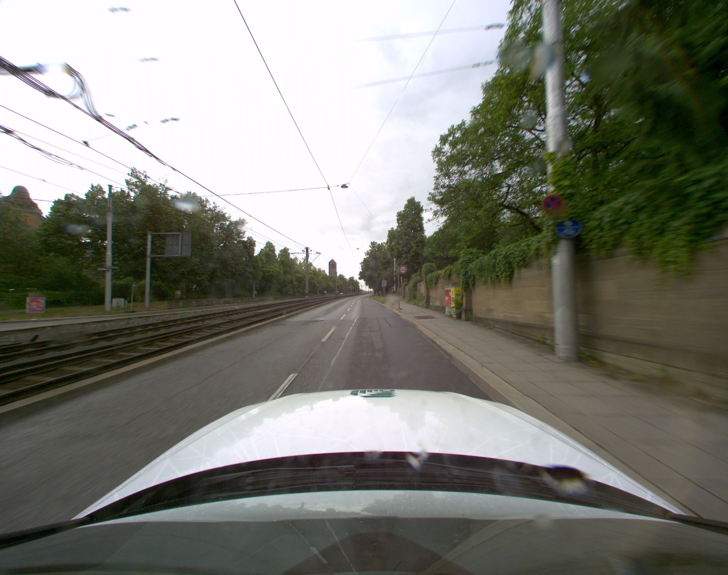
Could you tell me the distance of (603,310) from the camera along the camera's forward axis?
4.75m

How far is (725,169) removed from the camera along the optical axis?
280 cm

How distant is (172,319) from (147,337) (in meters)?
5.81

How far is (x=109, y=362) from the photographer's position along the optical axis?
6.77 meters

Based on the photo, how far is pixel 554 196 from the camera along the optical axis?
5113mm

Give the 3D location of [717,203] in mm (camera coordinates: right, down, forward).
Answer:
(3825, -890, 2989)

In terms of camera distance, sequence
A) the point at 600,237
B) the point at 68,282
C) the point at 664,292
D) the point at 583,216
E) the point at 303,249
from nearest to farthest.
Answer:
1. the point at 664,292
2. the point at 600,237
3. the point at 583,216
4. the point at 68,282
5. the point at 303,249

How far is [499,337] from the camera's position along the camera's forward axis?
7240 mm

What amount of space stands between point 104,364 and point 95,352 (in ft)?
6.39

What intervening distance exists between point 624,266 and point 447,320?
6.90 meters

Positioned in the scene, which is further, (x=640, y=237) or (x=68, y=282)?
(x=68, y=282)

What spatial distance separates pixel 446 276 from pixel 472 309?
4.01 metres

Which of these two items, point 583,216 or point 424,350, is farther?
point 424,350

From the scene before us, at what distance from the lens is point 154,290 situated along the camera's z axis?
1365 inches

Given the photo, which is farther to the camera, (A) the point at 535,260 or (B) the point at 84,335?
(B) the point at 84,335

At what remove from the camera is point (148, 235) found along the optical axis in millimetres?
26542

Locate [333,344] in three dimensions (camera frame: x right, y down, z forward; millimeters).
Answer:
(-959, 1578, 7388)

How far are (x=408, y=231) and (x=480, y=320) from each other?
33617 millimetres

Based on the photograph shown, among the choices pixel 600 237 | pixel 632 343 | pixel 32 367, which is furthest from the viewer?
pixel 32 367

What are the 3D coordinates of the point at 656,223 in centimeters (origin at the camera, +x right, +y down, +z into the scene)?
(391, -85, 371)

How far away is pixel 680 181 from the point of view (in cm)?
333

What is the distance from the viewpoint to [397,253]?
140ft

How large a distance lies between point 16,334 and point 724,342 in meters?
17.4
